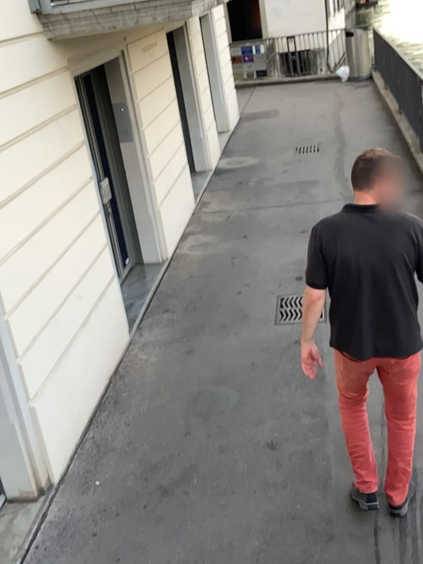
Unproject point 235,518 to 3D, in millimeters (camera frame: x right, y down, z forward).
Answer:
(126, 1230, 3758)

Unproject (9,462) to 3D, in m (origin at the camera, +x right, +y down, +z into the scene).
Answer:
(-1.13, 1.01, 4.03)

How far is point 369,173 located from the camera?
2.99 meters

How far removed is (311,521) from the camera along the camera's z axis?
3.66 m

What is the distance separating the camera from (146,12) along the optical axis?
14.9 ft

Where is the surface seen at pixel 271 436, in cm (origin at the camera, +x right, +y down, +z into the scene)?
(37, 93, 434)

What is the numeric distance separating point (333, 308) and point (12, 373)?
1794 mm

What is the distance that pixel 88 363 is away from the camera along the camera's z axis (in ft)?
16.1

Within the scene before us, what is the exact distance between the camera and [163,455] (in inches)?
170

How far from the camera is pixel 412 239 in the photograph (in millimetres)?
2978

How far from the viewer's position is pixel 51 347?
437cm

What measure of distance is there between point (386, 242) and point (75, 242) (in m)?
2.49

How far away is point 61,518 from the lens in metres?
3.94

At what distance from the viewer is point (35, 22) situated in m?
4.38

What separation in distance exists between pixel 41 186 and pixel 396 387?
2.42m
